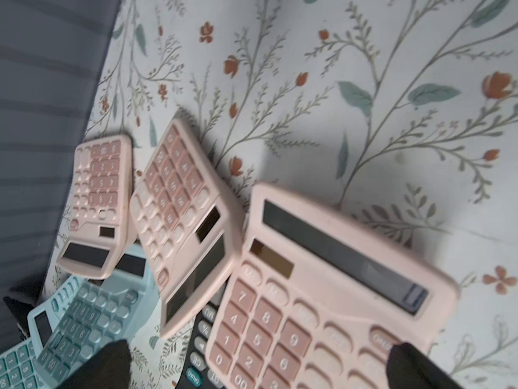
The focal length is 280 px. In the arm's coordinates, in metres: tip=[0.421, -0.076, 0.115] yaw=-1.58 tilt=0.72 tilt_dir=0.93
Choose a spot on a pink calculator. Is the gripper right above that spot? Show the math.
Pink calculator: pixel (330, 294)
Spot straight below the gripper: (341, 287)
Offset right in the picture: about -0.006 m
Offset up in the picture: about -0.006 m
Picture right, in the arm's axes = (cos(yaw), sin(yaw)) = (cos(-1.58), sin(-1.58)) = (-0.009, -1.000)
Picture up, in the arm's axes = (-sin(yaw), cos(yaw)) = (1.000, -0.009)
Move = offset right * picture right + offset up * picture up = -0.006 * (-0.009, -1.000) + (-0.006) * (1.000, -0.009) = (-0.006, 0.006) m
New position = tip + move = (0.421, -0.076) + (-0.006, 0.006) = (0.415, -0.070) m
Length of the move = sqrt((-0.006)^2 + 0.006^2) = 0.008 m
Lined up (within 0.02 m)? 0.008 < 0.02, so yes
